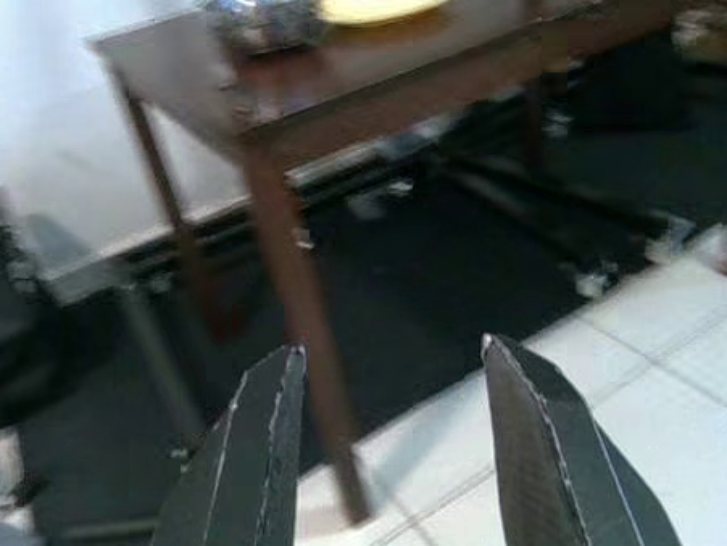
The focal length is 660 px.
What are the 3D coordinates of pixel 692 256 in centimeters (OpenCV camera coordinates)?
(64.7, -3.2, 131.6)

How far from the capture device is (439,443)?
1033 millimetres

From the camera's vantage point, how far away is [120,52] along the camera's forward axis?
92.9 centimetres

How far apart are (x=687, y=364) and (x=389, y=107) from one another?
2.379 ft

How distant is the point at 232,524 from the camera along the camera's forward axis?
0.070 m

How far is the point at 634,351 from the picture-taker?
3.708ft

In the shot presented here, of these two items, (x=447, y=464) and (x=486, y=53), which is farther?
(x=447, y=464)

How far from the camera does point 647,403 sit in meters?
1.038

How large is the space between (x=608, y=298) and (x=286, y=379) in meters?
1.248

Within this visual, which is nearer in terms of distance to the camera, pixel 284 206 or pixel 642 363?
pixel 284 206

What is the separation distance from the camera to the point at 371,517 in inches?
37.34

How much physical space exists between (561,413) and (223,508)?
43 millimetres

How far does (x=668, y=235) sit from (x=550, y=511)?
130.3cm

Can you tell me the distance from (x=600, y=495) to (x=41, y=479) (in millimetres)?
1195

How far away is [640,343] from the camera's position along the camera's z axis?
1.146 m

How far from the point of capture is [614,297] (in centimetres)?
125.4

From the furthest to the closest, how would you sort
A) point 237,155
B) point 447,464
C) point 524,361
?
point 447,464, point 237,155, point 524,361

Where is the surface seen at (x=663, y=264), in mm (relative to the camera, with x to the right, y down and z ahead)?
(587, -16, 1309)

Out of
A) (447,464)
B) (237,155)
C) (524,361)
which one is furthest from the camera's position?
(447,464)

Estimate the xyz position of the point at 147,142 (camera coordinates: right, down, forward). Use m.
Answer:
(-0.355, -0.215, 1.070)

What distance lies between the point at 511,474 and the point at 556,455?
17 millimetres

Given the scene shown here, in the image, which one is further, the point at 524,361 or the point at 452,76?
the point at 452,76

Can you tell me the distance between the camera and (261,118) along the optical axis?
611 millimetres
